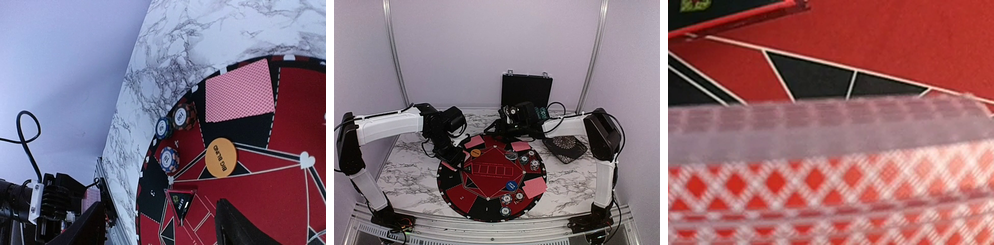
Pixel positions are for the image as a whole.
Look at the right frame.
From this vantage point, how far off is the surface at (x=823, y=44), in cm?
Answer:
Approximately 18.0 centimetres.
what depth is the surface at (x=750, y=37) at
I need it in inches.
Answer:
I'd estimate 6.7 inches.
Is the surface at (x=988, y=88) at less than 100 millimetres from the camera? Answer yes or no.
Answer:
no
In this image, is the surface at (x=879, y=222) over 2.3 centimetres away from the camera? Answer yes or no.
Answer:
yes
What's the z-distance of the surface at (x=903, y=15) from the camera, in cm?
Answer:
Approximately 18.5 centimetres.
